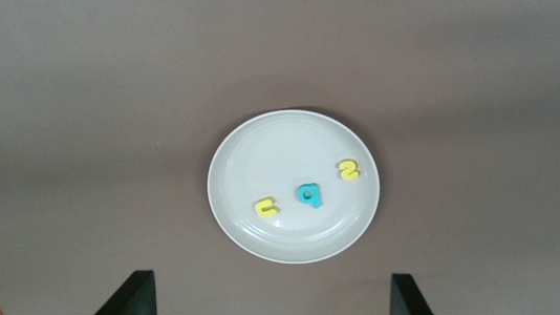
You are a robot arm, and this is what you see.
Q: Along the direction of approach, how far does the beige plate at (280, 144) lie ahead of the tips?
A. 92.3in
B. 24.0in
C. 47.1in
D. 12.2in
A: D
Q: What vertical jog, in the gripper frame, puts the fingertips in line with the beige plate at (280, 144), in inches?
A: up by 0.5in
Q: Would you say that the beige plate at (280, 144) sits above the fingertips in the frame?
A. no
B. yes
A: B
